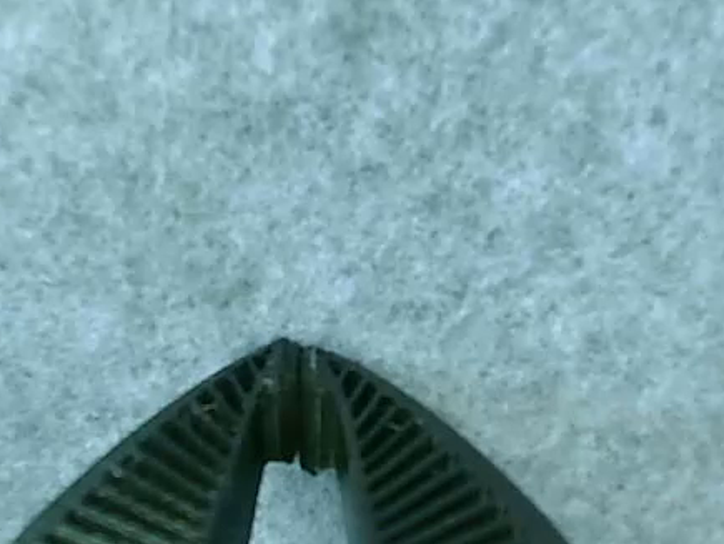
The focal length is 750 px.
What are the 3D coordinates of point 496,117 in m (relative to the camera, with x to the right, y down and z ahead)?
(0.019, -0.021, 0.102)

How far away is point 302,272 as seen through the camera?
0.112 meters

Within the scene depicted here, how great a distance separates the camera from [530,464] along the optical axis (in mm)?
125

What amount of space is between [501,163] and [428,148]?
0.035ft

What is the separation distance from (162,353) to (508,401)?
0.054 metres

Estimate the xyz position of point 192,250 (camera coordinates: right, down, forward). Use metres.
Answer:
(-0.025, -0.003, 0.109)

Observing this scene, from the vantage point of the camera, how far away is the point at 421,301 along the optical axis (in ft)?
0.373

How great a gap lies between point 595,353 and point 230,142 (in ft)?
0.208

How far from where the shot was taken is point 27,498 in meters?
0.125

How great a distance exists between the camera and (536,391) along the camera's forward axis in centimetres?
11.9

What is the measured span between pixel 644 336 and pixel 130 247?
7.8cm

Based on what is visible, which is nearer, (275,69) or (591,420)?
(275,69)

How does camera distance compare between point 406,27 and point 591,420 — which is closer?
point 406,27

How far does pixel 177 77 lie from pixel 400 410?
55 millimetres

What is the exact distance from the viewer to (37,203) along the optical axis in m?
0.105

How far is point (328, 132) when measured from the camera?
0.337ft

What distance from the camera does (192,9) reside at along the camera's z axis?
9.5 cm

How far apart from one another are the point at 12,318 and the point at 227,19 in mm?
54

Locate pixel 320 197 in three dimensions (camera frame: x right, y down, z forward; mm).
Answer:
(-6, -11, 107)

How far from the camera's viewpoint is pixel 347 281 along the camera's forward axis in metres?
0.112
